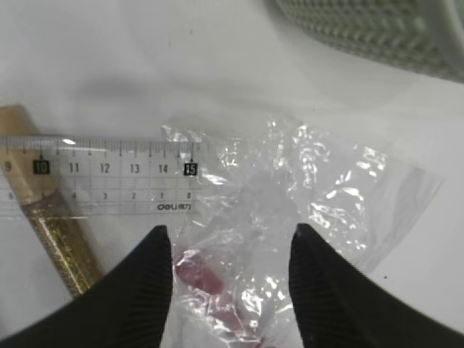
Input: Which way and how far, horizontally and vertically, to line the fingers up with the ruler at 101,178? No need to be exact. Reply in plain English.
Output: The planar move that aligns the end effector with the ruler at 101,178 is 5 cm left and 2 cm up.
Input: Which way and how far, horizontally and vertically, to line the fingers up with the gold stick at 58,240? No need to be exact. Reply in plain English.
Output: The planar move that aligns the end effector with the gold stick at 58,240 is 6 cm left and 1 cm down.
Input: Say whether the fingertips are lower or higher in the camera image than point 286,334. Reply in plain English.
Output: The fingertips are higher in the camera image.
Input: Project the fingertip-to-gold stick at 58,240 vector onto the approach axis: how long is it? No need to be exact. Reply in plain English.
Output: For the fingertips to be even with the gold stick at 58,240, the arm must advance 1 cm.
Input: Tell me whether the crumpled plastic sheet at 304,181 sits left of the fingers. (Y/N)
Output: N
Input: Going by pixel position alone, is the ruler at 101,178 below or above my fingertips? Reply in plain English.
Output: In the shot, the ruler at 101,178 is above the fingertips.
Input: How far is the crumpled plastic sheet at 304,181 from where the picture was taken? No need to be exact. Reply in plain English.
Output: The range from the camera to the crumpled plastic sheet at 304,181 is 18 cm.
